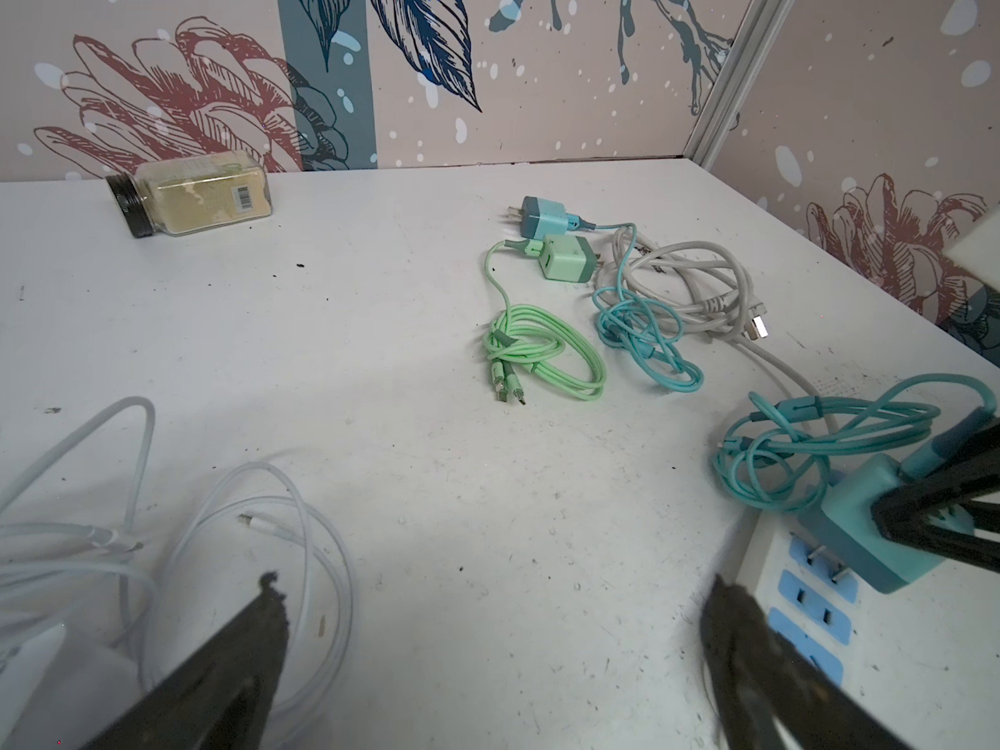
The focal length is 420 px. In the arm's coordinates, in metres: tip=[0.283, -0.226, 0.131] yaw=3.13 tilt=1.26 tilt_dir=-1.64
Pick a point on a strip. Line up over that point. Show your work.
Strip: pixel (801, 619)
Where the gripper would land: (437, 711)
Offset right in the picture ≈ 0.171 m
Offset up in the picture ≈ 0.030 m
Picture right, in the arm's axes = (cos(yaw), sin(yaw)) = (cos(3.13), sin(3.13)) = (-1.000, 0.012)
Picture up, in the arm's axes = (-sin(yaw), cos(yaw)) = (-0.012, -1.000)
Move = offset right × picture right + offset up × picture up = 0.171 × (-1.000, 0.012) + 0.030 × (-0.012, -1.000) = (-0.171, -0.028) m
New position = tip + move = (0.283, -0.226) + (-0.171, -0.028) = (0.112, -0.254) m
Distance to move = √((-0.171)² + (-0.028)²) = 0.173 m
Lined up to begin with (within 0.02 m)? 0.173 ≥ 0.02, so no
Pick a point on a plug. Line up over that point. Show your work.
Plug: pixel (854, 520)
Where the gripper would land: (437, 711)
Offset right in the picture ≈ 0.187 m
Offset up in the picture ≈ 0.060 m
Picture right, in the arm's axes = (cos(yaw), sin(yaw)) = (cos(3.13), sin(3.13)) = (-1.000, 0.012)
Picture up, in the arm's axes = (-sin(yaw), cos(yaw)) = (-0.012, -1.000)
Move = offset right × picture right + offset up × picture up = 0.187 × (-1.000, 0.012) + 0.060 × (-0.012, -1.000) = (-0.188, -0.058) m
New position = tip + move = (0.283, -0.226) + (-0.188, -0.058) = (0.095, -0.284) m
Distance to move = √((-0.188)² + (-0.058)²) = 0.197 m
Lined up to begin with (within 0.02 m)? 0.197 ≥ 0.02, so no
